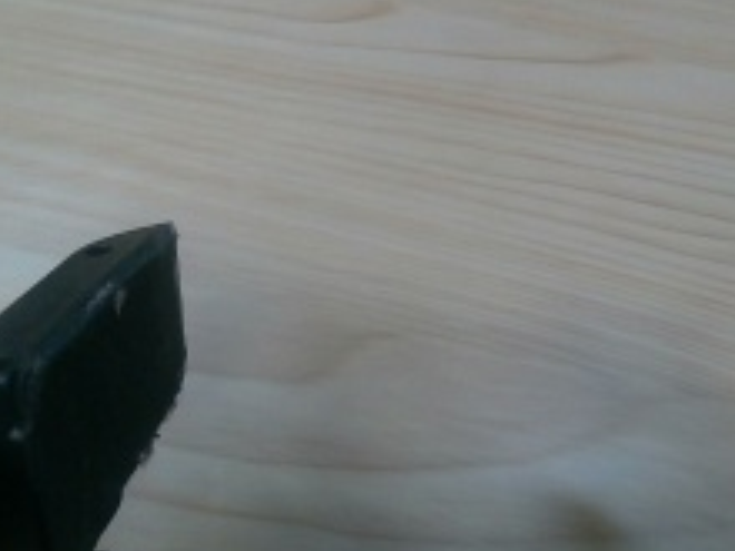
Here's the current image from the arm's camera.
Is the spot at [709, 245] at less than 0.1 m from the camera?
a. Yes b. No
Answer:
b
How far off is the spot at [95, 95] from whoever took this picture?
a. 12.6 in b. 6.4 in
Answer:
b
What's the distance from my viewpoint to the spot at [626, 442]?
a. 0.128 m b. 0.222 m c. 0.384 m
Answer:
a
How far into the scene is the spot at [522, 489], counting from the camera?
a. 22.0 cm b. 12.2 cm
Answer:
b
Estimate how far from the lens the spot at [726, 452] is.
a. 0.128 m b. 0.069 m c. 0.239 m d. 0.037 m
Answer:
a
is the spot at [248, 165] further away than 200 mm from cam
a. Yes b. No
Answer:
b
